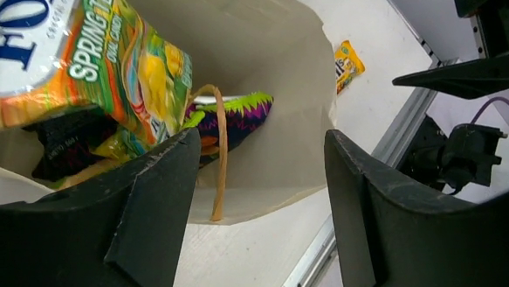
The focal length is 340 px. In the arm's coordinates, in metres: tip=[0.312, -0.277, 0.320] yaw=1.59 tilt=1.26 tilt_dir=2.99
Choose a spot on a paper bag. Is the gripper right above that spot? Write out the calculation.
Paper bag: pixel (251, 38)
Where the gripper would land: (146, 186)
Offset right in the image ≈ 0.037 m
Offset up in the image ≈ 0.105 m
Image right, in the arm's axes = (cos(yaw), sin(yaw)) = (cos(1.59), sin(1.59)) = (-0.019, 1.000)
Image up, in the arm's axes = (-sin(yaw), cos(yaw)) = (-1.000, -0.019)
Move = offset right × image right + offset up × image up = 0.037 × (-0.019, 1.000) + 0.105 × (-1.000, -0.019) = (-0.106, 0.035) m
New position = tip + move = (0.312, -0.277) + (-0.106, 0.035) = (0.206, -0.242) m
Length of the move = √((-0.106)² + 0.035²) = 0.112 m
Lined up (within 0.02 m)? 0.112 ≥ 0.02, so no
